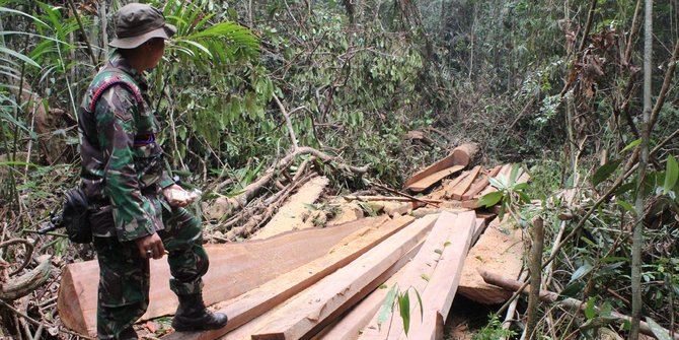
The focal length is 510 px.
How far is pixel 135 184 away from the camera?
6.66 feet

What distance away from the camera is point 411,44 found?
34.7ft

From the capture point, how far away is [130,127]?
204 centimetres

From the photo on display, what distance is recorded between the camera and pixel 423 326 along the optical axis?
2.51 meters

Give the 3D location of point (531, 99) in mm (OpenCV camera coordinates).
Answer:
(3510, -1278, 9266)

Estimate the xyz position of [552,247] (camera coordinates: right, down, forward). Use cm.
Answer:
(150, 54, 357)

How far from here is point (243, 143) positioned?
623 centimetres

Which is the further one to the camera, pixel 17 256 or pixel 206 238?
pixel 206 238

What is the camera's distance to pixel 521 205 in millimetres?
4141

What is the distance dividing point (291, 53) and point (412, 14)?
4.54 m

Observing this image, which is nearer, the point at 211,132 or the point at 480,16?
the point at 211,132

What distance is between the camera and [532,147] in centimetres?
998

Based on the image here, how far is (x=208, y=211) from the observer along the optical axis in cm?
451

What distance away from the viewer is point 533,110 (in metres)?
10.2

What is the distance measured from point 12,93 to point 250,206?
215 cm

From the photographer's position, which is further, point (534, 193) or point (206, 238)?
point (534, 193)

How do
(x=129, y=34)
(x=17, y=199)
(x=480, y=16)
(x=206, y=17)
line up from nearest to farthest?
1. (x=129, y=34)
2. (x=17, y=199)
3. (x=206, y=17)
4. (x=480, y=16)

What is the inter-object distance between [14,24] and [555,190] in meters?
6.24

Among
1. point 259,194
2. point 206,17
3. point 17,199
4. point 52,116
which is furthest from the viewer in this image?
point 259,194

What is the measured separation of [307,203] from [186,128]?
1627 millimetres

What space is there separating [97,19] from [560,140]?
8.25 metres

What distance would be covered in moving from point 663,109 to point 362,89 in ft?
15.1

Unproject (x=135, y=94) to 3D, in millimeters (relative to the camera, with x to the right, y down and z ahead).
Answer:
(-843, -310, 2094)
